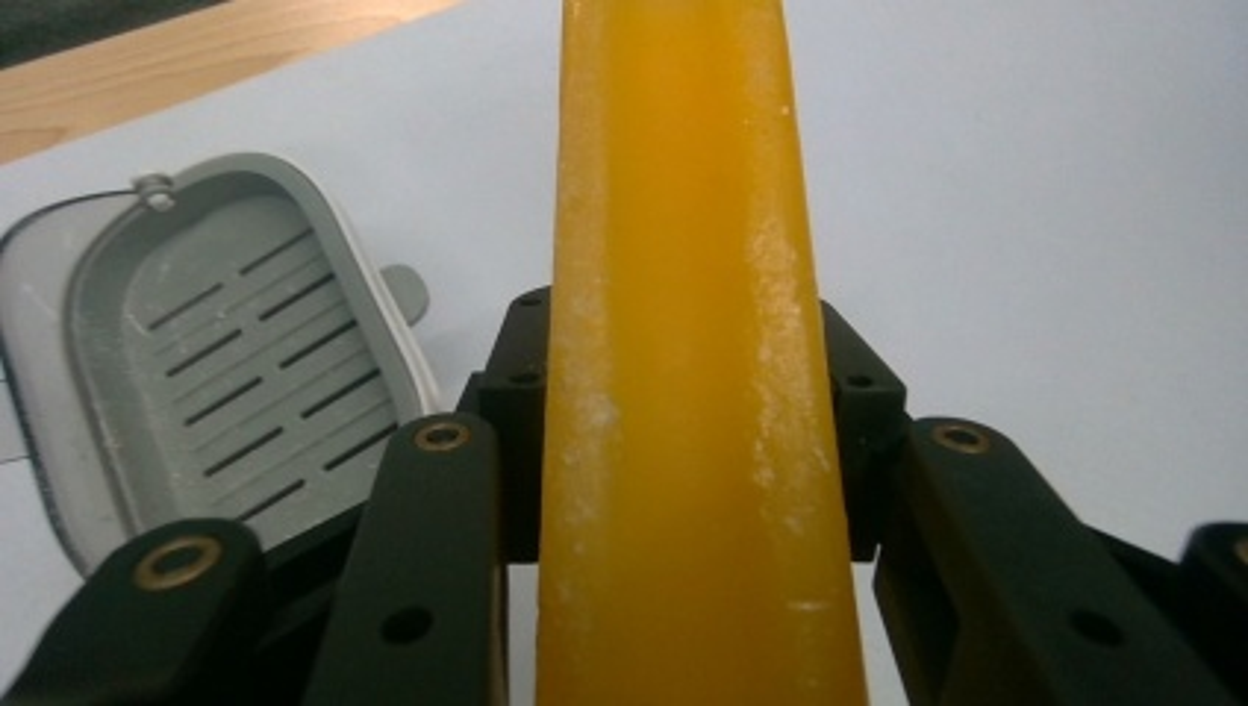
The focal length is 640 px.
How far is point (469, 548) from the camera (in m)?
0.06
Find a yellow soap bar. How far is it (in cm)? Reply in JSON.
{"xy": [696, 601], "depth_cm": 6.7}
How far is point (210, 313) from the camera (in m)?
0.19
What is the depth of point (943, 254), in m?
0.25
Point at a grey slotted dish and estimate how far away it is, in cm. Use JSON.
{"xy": [219, 366], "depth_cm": 18.2}
